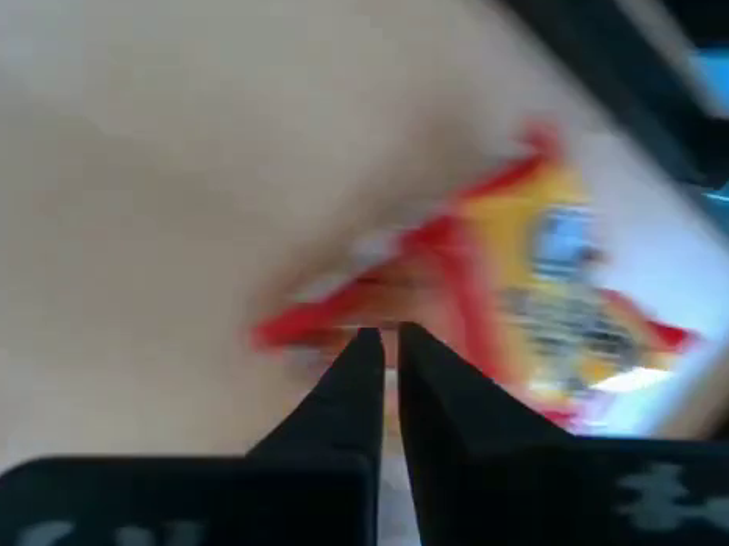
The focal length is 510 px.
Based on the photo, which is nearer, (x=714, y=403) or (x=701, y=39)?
(x=701, y=39)

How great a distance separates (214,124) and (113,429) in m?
0.11

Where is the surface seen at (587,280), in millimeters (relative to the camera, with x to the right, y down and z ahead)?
(70, 2, 163)

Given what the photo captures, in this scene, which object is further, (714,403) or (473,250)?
(714,403)

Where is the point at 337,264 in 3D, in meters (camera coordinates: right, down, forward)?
(-0.009, -0.003, 0.176)

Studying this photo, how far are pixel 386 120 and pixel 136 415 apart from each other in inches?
5.21

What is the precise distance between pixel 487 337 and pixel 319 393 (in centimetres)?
9.0

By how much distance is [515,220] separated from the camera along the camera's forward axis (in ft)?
0.49

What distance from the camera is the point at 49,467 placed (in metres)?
0.03

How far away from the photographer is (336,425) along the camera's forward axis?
0.07m

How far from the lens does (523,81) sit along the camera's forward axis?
0.565 feet

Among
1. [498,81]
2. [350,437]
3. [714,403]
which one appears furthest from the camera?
[714,403]

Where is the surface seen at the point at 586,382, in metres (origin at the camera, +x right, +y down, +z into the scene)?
(0.072, 0.036, 0.170)

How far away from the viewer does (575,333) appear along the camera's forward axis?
0.17 m

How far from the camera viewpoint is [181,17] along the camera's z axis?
13.4 centimetres

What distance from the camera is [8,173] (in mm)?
134

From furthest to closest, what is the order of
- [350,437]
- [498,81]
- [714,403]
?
[714,403], [498,81], [350,437]

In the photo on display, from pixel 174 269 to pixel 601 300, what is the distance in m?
0.14

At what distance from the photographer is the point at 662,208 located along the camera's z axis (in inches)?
8.39

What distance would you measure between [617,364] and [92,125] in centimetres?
18.0

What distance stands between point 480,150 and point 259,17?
84 millimetres

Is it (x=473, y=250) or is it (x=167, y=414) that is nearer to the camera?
(x=473, y=250)

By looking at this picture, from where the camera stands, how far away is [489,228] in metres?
0.15
